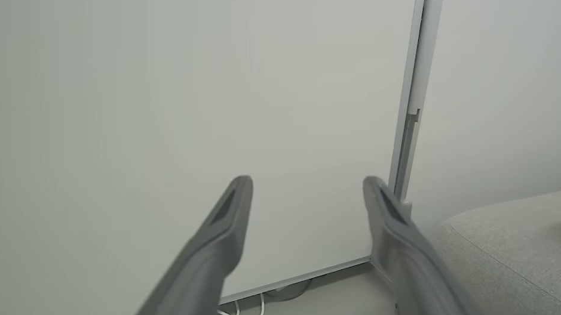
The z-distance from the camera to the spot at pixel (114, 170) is fifty-four centimetres.
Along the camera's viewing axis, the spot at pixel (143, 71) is fifty-one centimetres out.
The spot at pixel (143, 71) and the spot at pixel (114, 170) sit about eighteen centimetres from each other.
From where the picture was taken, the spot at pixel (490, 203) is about ninety-four centimetres away.
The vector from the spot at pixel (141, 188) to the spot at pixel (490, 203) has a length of one hundred seven centimetres.
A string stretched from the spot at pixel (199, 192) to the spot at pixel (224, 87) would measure twenty-one centimetres.
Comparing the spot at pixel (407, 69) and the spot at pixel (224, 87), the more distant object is the spot at pixel (407, 69).
